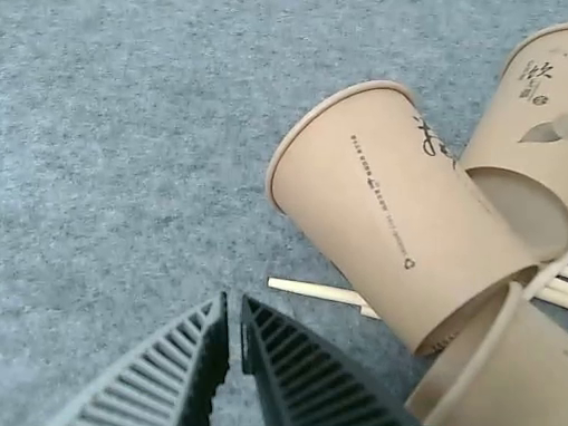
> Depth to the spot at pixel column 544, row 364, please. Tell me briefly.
12.7 cm or so.
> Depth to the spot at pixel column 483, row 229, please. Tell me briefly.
16.4 cm or so.
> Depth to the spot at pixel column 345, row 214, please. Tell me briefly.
17.6 cm or so.
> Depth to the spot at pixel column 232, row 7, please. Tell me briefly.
35.8 cm or so.
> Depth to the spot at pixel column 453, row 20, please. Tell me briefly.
34.8 cm or so.
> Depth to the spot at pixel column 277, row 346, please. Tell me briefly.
11.1 cm or so.
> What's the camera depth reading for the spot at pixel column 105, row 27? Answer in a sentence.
It's about 34.2 cm away.
